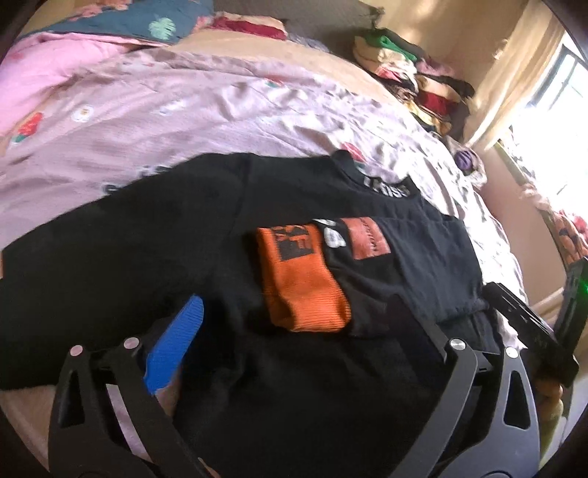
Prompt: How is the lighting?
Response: Bright daylight from the right

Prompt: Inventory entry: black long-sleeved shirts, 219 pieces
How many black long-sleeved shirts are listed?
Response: The entry lists 219 pieces.

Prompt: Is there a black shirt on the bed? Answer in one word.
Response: Yes

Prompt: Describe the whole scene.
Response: A black long-sleeved garment is spread out on a bed with a pale, patterned cover, and one sleeve with an orange end is folded across its front. Black gripper parts show along the bottom and right edges. Stacks of folded cloth sit at the back, and bright light comes in from a window on the right.

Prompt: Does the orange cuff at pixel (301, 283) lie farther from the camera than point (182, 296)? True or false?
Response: true

